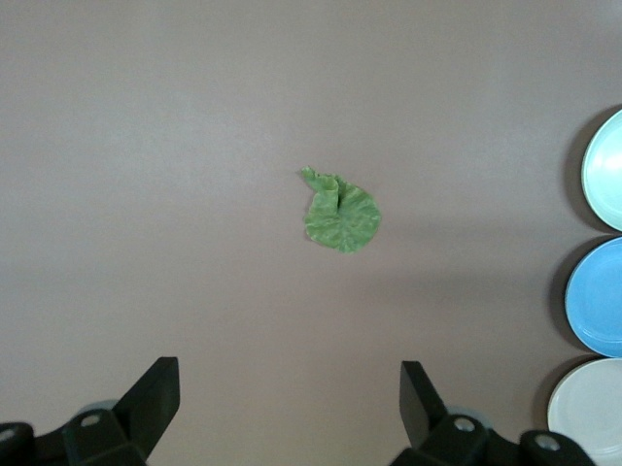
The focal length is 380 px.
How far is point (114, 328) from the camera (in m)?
0.624
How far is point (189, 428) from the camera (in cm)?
64.8
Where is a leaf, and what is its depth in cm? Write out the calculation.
Location: (342, 220)
Opposite edges: (321, 244), (346, 182)
Size in pixels = √((346 − 321)² + (244 − 182)²) = 67 px
True size ≈ 10.4 cm
Depth = focal length × true size / size in pixels = 380 × 10.4 / 67 = 59.0 cm
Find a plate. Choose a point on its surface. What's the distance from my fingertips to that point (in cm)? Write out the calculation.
Where the fingertips would meet: pixel (290, 379), depth ≈ 16.4 cm
Plate: pixel (595, 283), depth ≈ 58.7 cm
Forward = object depth − fingertip depth = 58.7 − 16.4 = 42.3 cm
Right of the fingertips ≈ 45.2 cm
Down from the fingertips ≈ 1.1 cm
Total distance = √(forward² + right² + down²) = √(42.3² + 45.2² + 1.1²) = 61.9 cm
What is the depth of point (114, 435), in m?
0.098
